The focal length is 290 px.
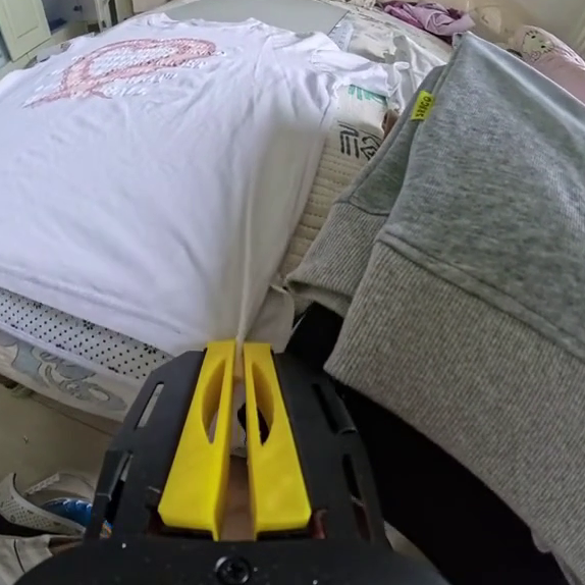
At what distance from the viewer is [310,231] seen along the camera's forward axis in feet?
0.934

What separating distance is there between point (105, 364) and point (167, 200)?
15.6 centimetres

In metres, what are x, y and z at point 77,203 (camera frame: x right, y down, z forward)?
(-0.196, -0.095, 0.220)

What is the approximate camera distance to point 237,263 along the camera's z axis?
0.226m

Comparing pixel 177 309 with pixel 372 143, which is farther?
pixel 372 143

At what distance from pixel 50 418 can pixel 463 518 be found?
2.980 feet

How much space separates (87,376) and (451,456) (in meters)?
0.306

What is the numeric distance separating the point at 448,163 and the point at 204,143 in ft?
0.793

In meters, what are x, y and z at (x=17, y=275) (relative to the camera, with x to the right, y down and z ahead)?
(-0.243, -0.029, 0.184)

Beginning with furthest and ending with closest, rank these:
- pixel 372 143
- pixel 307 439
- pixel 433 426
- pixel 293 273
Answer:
pixel 372 143
pixel 293 273
pixel 433 426
pixel 307 439

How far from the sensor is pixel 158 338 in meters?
0.196

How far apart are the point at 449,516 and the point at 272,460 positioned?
156 mm

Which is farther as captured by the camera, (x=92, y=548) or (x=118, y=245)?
(x=118, y=245)

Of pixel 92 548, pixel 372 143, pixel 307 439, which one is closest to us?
pixel 92 548

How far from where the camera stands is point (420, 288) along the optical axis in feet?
0.442

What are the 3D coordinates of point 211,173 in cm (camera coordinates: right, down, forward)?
(-7.4, -11.7, 26.3)

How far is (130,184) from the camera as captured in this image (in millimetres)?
240

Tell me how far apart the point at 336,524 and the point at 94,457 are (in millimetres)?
808

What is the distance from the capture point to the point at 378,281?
0.468 feet

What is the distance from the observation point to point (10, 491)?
0.806 feet

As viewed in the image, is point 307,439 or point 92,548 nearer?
point 92,548

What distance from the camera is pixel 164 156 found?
0.266 m

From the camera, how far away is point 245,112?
328 mm
